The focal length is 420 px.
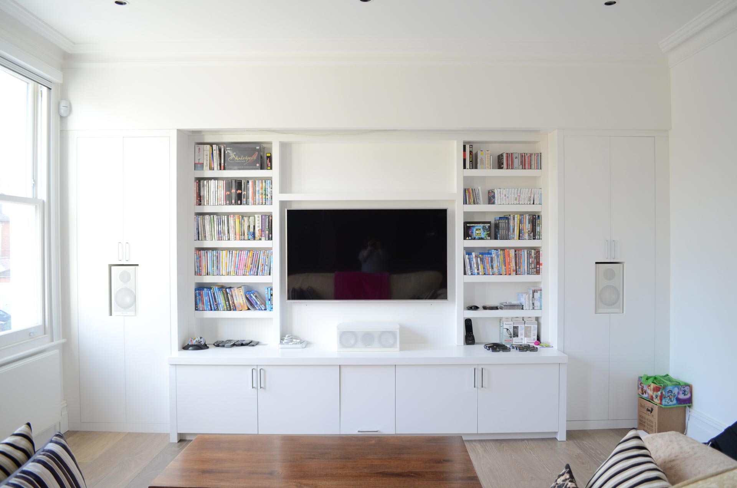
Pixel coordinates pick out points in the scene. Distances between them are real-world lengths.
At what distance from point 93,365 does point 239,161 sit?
78.1 inches

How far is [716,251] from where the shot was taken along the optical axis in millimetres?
2934

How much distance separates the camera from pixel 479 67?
334cm

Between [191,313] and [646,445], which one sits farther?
[191,313]

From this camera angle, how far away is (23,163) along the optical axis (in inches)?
121

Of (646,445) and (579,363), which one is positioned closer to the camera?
(646,445)

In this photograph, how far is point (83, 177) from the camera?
334cm

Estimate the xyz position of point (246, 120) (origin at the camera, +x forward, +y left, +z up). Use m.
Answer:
(3.32, 0.96, 0.97)

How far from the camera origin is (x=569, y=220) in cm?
339

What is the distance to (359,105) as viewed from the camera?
3.33 metres

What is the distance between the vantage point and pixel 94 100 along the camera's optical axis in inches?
131

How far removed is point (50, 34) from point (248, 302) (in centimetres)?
241

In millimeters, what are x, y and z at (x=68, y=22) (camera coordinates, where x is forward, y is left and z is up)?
(2922, 2069, 1530)

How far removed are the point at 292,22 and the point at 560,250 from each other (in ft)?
8.64

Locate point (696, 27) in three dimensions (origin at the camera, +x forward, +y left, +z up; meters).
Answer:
(2.94, -2.27, 1.50)

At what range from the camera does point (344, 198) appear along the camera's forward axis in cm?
351

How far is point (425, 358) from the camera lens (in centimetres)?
317

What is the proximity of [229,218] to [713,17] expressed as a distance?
147 inches

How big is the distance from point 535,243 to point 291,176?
2.13m

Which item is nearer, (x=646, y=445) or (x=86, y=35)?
(x=646, y=445)

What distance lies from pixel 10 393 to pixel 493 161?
12.7 feet
